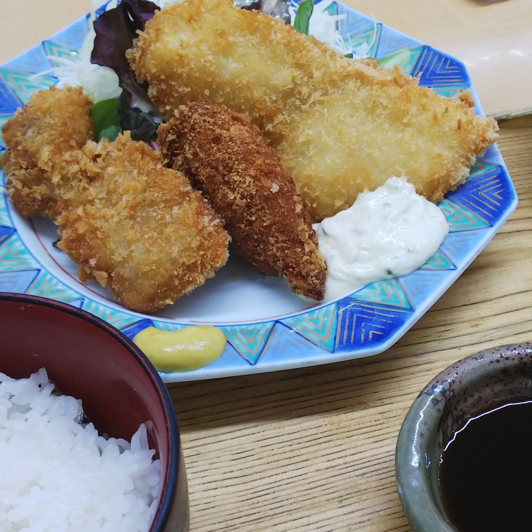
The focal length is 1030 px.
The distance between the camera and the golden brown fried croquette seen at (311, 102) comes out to 44 cm.
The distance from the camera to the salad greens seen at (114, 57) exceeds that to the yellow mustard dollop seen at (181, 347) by 8 cm.
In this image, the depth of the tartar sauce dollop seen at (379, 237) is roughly 42 cm.
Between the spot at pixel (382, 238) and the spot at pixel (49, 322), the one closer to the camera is the spot at pixel (49, 322).
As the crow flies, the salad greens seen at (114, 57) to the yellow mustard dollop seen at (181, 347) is 15 cm.
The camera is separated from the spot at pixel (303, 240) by 42 cm.
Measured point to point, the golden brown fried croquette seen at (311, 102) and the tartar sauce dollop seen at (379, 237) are 7 cm apart.
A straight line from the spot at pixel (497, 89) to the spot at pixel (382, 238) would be 15 cm long.
